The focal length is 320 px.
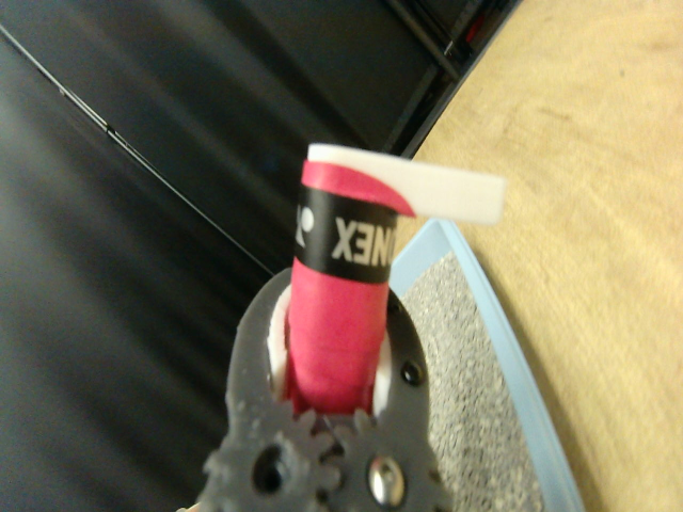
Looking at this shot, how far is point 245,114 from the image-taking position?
64.8 cm

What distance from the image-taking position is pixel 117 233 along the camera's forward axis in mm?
656

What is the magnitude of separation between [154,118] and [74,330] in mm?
436

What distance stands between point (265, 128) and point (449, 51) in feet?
1.238

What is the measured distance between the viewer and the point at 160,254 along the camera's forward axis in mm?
671

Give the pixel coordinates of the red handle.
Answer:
(339, 309)

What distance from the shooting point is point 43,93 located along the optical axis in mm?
648

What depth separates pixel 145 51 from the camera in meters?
0.608

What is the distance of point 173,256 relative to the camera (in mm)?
677

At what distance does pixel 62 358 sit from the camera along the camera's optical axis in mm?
607

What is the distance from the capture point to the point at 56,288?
0.597 m

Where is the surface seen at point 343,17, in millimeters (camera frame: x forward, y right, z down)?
(578, 37, -387)

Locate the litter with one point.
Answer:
[470, 373]

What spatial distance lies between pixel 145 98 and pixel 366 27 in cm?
44.9

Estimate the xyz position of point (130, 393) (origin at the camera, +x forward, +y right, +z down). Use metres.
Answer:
(0.623, -0.371, 0.313)

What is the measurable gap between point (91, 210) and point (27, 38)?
35.2 centimetres
